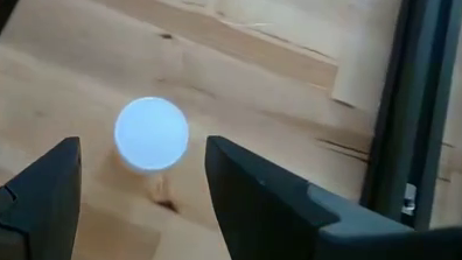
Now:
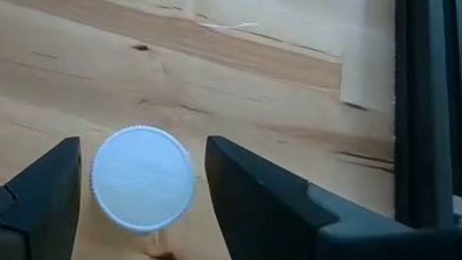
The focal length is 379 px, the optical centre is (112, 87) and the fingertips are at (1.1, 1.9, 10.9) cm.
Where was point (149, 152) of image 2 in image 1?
[157, 116]
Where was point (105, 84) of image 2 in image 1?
[132, 63]
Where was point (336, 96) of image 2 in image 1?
[328, 93]
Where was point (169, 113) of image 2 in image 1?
[181, 92]
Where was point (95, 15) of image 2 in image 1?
[130, 5]
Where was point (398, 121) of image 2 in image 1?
[379, 121]
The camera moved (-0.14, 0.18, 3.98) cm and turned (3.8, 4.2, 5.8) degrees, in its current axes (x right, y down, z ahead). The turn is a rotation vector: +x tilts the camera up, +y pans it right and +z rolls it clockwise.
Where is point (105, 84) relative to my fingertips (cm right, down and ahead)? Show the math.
Same point in image 1: (132, 63)
Lens distortion: small
With the camera's turn undone = (132, 63) rotated by (-3.8, -4.2, -5.8) degrees = (103, 88)
Shift in y = 88 - 84 = 4 px, too small to triangulate
Depth by eye ≈ 17.3 cm
Right of the camera = (x - centre x) × depth / focal length = (105 - 112) × 17.3 / 379 = -0.3 cm
Down from the camera = (y - centre y) × depth / focal length = (84 - 87) × 17.3 / 379 = -0.1 cm
Offset = (right, down, depth) - fingertips = (-0.3, -0.1, 17.3) - (1.1, 1.9, 10.9) = (-1.4, -2.0, 6.4) cm
Is that point where the fingertips would close? no
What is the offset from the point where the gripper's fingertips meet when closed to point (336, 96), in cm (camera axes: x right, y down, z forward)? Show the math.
Same point in image 1: (328, 93)
Lens distortion: small
With the camera's turn undone = (328, 93) rotated by (-3.8, -4.2, -5.8) degrees = (294, 98)
Shift in x = 294 - 336 = -42 px
Pixels from centre = 294 - 112 = 182 px
Depth = (focal length × move right - pixels from centre × move ahead) / shift = (379 × (-0.14) - 182 × 3.98) / (-42) = (-53.06 - 724.36) / (-42) = -777.42 / (-42) = 18.5 cm
Right of the camera = (x - centre x) × depth / focal length = (336 - 112) × 18.5 / 379 = 10.9 cm
Down from the camera = (y - centre y) × depth / focal length = (96 - 87) × 18.5 / 379 = 0.4 cm
Offset = (right, down, depth) - fingertips = (10.9, 0.4, 18.5) - (1.1, 1.9, 10.9) = (9.8, -1.5, 7.6) cm
Is that point where the fingertips would close? no
